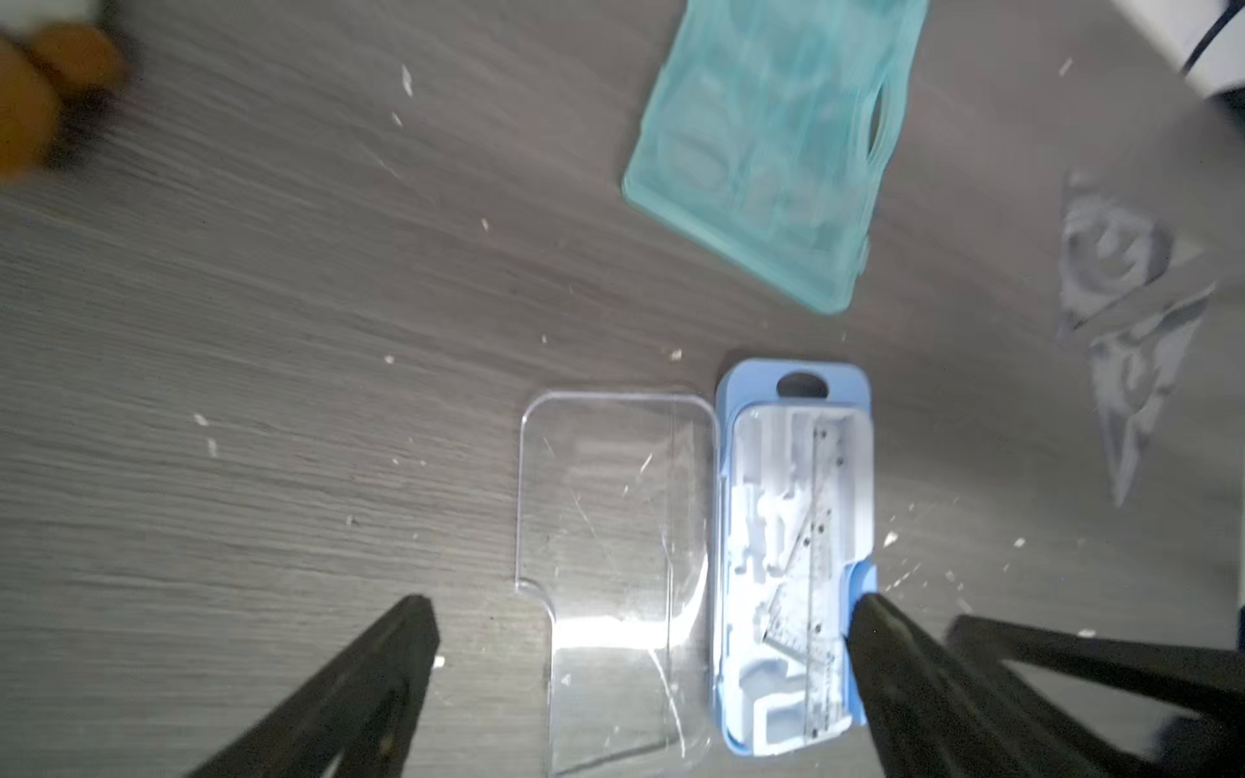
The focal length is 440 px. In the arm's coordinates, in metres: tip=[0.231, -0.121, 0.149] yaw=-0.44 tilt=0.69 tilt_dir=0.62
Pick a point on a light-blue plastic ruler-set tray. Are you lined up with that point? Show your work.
Light-blue plastic ruler-set tray: at (741, 383)
Going straight down, the gripper lands at: (529, 519)
Error right in the image ≈ 0.114 m
Error up in the image ≈ 0.066 m
Image right, in the arm's axes = (cos(yaw), sin(yaw)) = (cos(-0.44), sin(-0.44)) = (0.905, -0.426)
Image up, in the arm's axes = (-sin(yaw), cos(yaw)) = (0.426, 0.905)
Move = error right · image right + error up · image up = 0.114 · (0.905, -0.426) + 0.066 · (0.426, 0.905) = (0.131, 0.011) m
Target = tip + move = (0.231, -0.121) + (0.131, 0.011) = (0.362, -0.110) m
Length of the move = √(0.131² + 0.011²) = 0.131 m
Lined up (within 0.02 m)? 0.131 ≥ 0.02, so no
